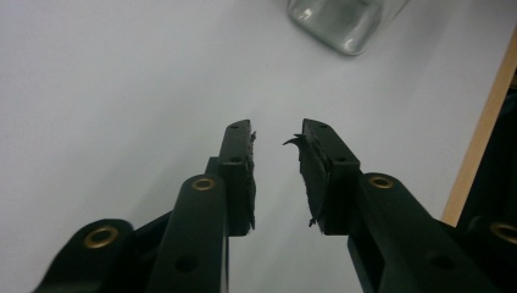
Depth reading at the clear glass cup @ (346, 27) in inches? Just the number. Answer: 8.4
